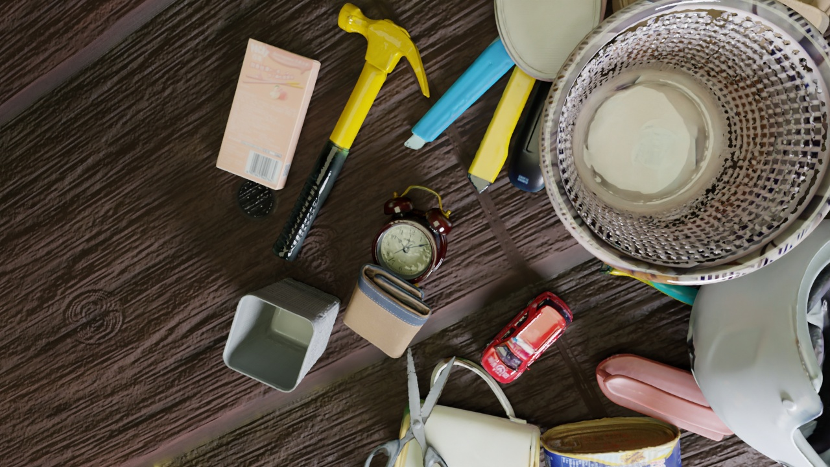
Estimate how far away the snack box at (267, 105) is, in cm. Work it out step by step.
Opposite edges: (285, 50), (246, 179)
Actual size across the view ≈ 15.9 cm
Size in the image = √((285 − 246)² + (179 − 50)²) = 135 px
Focal length ≈ 600 px
Depth = focal length × actual size ÷ size in the image = 600 × 15.9 ÷ 135 = 70.7 cm
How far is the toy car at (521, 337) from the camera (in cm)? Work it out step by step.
Opposite edges: (563, 301), (490, 375)
Actual size across the view ≈ 11.8 cm
Size in the image = √((563 − 490)² + (375 − 301)²) = 104 px
Depth = focal length × actual size ÷ size in the image = 600 × 11.8 ÷ 104 = 68.1 cm
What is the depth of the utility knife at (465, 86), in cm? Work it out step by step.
Opposite edges: (408, 147), (506, 50)
Actual size across the view ≈ 15.3 cm
Size in the image = √((506 − 408)² + (147 − 50)²) = 138 px
Depth = focal length × actual size ÷ size in the image = 600 × 15.3 ÷ 138 = 66.5 cm
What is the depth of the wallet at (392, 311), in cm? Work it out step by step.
Opposite edges: (360, 270), (428, 318)
Actual size across the view ≈ 9.5 cm
Size in the image = √((428 − 360)² + (318 − 270)²) = 83 px
Depth = focal length × actual size ÷ size in the image = 600 × 9.5 ÷ 83 = 68.7 cm
